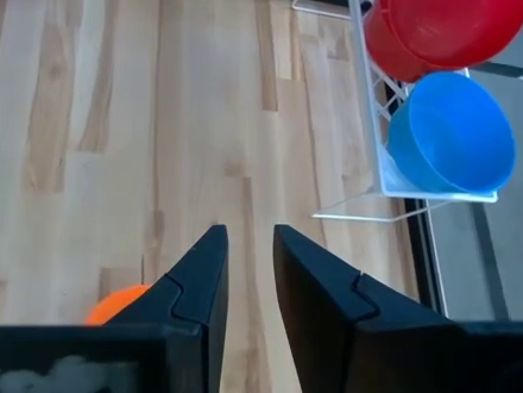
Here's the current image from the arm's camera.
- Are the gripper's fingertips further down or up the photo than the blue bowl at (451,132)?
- down
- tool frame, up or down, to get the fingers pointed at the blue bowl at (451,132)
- down
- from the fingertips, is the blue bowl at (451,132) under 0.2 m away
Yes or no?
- no
